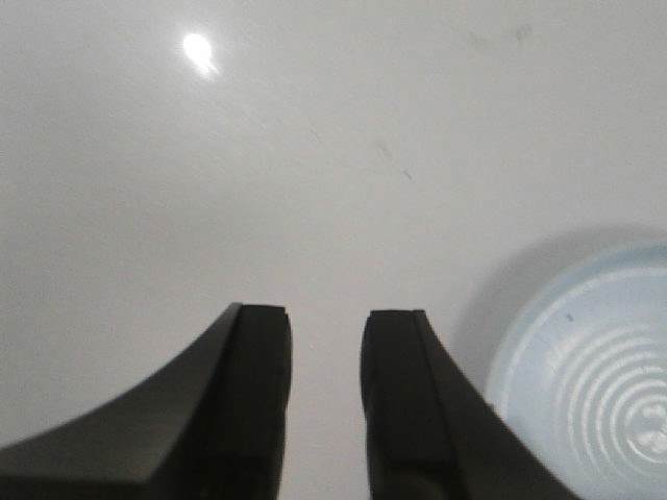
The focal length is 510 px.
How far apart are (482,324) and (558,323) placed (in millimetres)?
37

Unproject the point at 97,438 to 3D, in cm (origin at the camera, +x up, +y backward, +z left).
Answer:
(-2.8, -6.7, 3.1)

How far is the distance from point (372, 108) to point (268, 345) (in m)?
0.192

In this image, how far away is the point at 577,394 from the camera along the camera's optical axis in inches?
10.20

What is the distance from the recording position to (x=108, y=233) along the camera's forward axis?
0.277 metres

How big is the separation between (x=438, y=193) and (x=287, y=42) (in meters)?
0.112

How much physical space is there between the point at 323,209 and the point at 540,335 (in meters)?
0.128

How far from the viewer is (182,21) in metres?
0.273

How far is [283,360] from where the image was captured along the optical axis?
97 millimetres

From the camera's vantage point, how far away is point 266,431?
0.250 ft

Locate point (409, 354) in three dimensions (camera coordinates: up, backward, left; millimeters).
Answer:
(-25, -99, -14)

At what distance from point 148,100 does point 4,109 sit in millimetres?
79

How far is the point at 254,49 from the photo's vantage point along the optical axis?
10.68 inches

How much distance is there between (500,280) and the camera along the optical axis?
10.43 inches

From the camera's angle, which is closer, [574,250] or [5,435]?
[574,250]

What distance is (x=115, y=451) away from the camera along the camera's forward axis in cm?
6.4

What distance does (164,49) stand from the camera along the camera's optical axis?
274mm

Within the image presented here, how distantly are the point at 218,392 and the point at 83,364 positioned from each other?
0.231 meters

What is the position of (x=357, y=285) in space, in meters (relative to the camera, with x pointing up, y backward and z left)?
(-0.031, -0.270, -0.012)

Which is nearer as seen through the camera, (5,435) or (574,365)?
(574,365)
